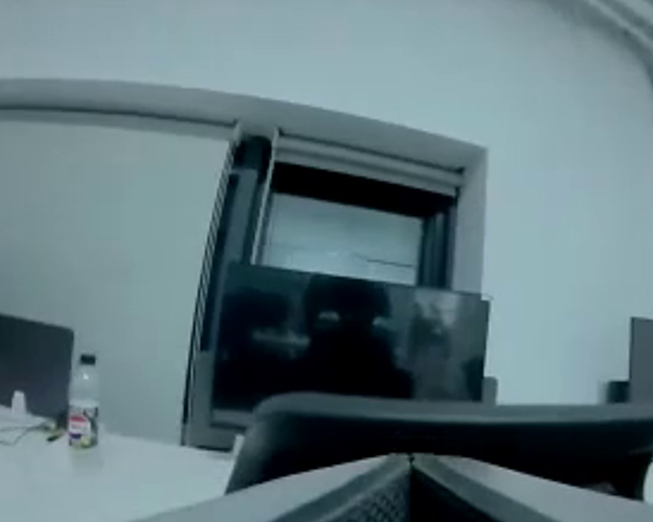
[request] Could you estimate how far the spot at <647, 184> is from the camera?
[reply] 124 cm
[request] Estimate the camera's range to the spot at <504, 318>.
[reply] 104 cm
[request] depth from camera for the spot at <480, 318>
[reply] 81 cm
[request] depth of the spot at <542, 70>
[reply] 130 cm
